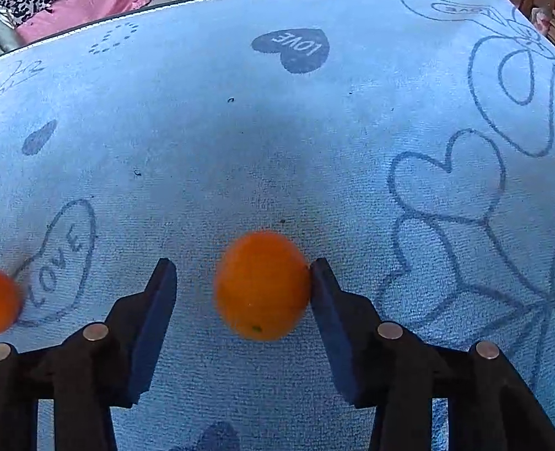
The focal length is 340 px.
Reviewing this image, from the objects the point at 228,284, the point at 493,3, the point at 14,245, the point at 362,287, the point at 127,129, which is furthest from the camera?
the point at 493,3

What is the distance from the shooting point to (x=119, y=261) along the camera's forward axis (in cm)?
15.3

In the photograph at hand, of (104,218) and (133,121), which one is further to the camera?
(133,121)

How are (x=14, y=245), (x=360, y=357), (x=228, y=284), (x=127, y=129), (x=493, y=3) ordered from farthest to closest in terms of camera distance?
(x=493, y=3), (x=127, y=129), (x=14, y=245), (x=228, y=284), (x=360, y=357)

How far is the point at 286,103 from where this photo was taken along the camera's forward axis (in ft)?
0.660

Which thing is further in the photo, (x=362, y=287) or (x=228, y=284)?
(x=362, y=287)

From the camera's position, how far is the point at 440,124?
179mm

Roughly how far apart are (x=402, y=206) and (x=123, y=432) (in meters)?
0.160

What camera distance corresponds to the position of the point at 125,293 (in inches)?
5.68

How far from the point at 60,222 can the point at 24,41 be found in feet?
3.232

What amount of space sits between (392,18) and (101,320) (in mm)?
319

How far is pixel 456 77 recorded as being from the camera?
198 millimetres

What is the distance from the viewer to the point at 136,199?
17.2cm

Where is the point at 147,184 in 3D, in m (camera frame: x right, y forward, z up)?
(-0.071, 0.177, 0.022)

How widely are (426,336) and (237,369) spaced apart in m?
0.076

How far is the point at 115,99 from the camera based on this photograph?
8.82 inches

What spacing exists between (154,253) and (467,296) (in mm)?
144

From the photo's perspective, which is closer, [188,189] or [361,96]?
[188,189]

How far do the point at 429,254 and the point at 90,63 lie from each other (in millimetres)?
328

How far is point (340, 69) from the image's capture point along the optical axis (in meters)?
0.216

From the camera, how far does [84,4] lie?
0.922 metres

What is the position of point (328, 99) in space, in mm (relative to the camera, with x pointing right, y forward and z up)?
(33, 199, 77)

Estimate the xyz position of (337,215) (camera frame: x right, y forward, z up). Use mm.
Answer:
(28, 157, 5)
